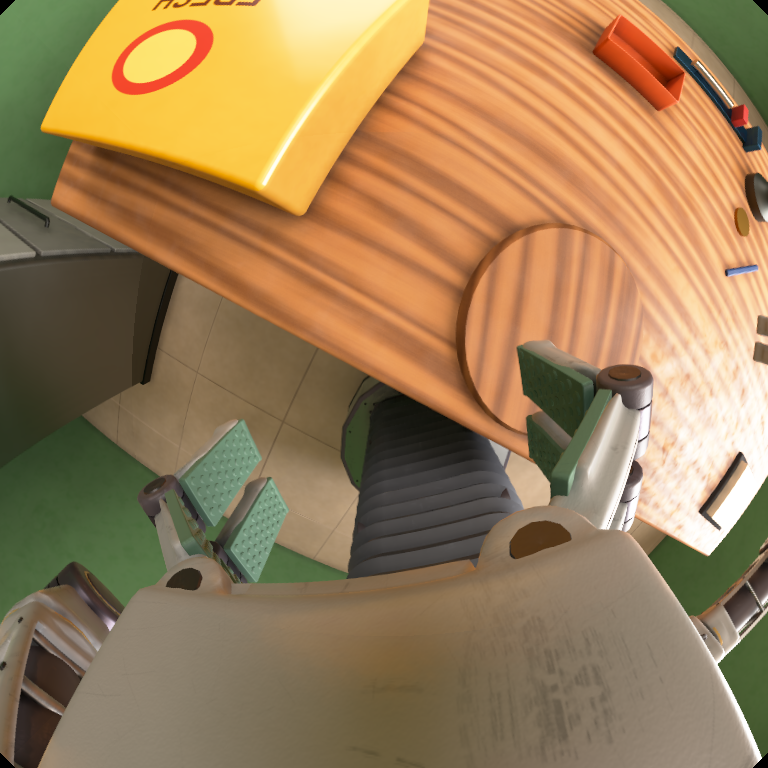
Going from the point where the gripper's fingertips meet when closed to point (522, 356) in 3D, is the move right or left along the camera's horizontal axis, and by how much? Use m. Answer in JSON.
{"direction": "right", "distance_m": 0.048}

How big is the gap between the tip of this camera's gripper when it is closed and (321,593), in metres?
0.09

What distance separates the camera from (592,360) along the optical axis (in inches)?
14.80

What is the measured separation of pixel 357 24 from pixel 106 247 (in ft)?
3.27

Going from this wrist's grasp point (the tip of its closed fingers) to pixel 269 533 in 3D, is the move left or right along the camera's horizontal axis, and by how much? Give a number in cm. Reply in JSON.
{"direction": "left", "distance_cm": 5.0}

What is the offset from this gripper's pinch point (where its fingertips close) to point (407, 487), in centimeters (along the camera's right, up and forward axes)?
(4.0, -16.3, 42.8)

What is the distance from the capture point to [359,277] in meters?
0.37

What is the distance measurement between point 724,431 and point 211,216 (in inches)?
42.09

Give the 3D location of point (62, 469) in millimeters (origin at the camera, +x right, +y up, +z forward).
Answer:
(-1667, -443, 1021)

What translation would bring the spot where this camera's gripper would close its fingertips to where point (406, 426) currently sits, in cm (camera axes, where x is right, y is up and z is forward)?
(5.2, -8.0, 64.6)

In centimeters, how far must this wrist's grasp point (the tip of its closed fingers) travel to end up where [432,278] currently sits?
29.2

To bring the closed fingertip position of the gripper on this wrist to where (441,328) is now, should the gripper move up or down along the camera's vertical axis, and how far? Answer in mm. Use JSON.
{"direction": "up", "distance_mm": 92}

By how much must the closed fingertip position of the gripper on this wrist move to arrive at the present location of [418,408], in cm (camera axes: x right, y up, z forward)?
(8.9, -4.2, 71.6)

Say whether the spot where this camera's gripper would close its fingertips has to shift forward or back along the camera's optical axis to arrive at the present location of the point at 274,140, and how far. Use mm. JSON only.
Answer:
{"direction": "forward", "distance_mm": 75}

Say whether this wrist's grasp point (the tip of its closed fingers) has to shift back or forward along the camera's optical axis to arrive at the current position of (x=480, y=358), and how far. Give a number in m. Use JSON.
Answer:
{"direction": "forward", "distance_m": 0.254}

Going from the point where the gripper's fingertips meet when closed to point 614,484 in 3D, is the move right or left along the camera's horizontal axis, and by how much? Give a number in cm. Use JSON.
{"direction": "right", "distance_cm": 3.7}

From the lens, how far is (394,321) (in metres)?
0.39

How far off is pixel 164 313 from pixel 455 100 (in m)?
1.35

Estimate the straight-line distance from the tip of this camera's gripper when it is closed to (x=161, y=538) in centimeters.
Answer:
9.0

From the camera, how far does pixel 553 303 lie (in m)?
0.35
